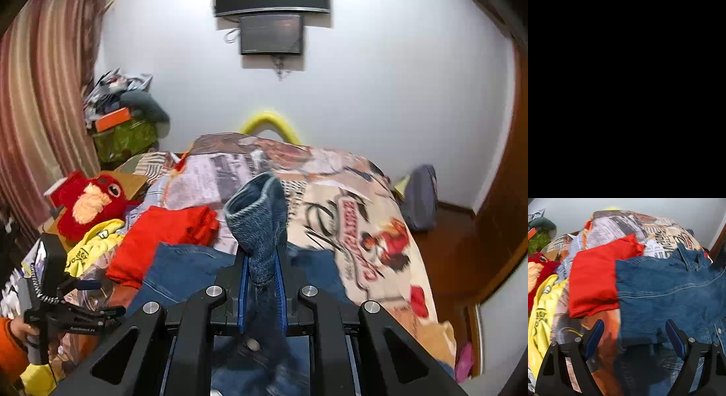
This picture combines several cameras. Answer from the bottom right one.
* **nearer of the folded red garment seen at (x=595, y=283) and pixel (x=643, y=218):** The folded red garment seen at (x=595, y=283)
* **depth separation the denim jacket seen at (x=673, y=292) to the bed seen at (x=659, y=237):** 19 centimetres
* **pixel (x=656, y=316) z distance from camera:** 17 centimetres
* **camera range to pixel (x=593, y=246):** 33 centimetres
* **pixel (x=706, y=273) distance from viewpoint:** 24 centimetres
